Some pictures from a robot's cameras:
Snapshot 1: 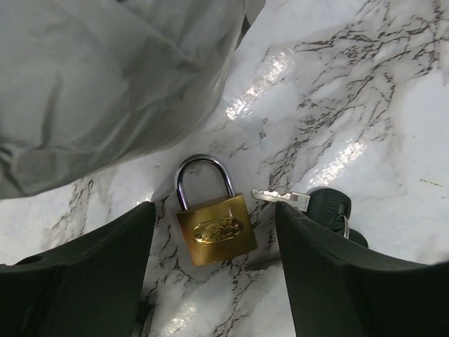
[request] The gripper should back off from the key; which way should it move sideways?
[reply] Left
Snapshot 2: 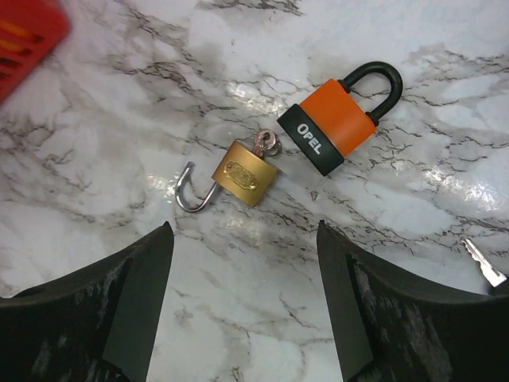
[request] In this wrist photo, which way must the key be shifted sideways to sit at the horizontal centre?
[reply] Left
